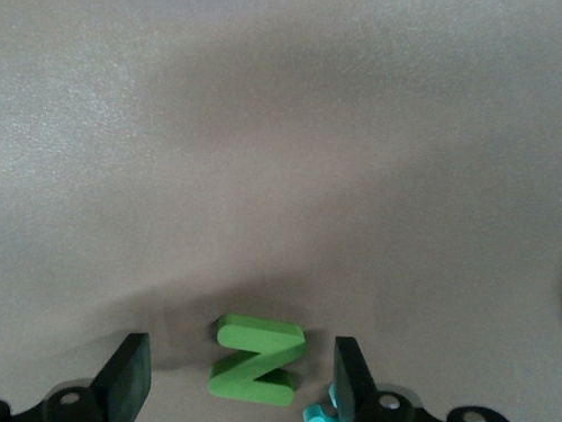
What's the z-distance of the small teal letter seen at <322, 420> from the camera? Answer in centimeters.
Close to 16.4 centimeters.

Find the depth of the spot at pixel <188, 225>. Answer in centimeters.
14.9 centimeters.

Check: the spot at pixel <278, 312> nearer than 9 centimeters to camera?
Nope.

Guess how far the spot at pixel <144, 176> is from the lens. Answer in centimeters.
The camera is 14.3 centimeters from the spot at pixel <144, 176>.

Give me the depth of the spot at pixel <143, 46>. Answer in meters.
Close to 0.134 meters.

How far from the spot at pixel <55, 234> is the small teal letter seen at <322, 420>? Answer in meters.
Straight line: 0.117 meters.

